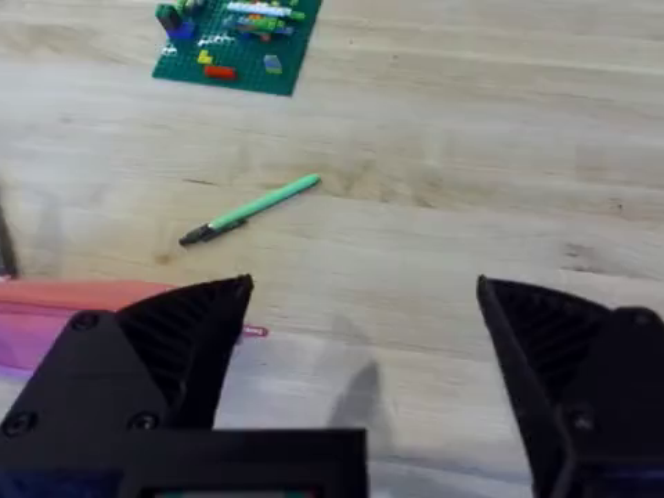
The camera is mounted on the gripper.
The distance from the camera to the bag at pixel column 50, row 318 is 388 mm.
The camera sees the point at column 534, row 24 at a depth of 544 mm.
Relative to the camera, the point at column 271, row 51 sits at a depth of 563 mm.
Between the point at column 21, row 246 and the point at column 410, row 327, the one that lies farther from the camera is the point at column 21, row 246.
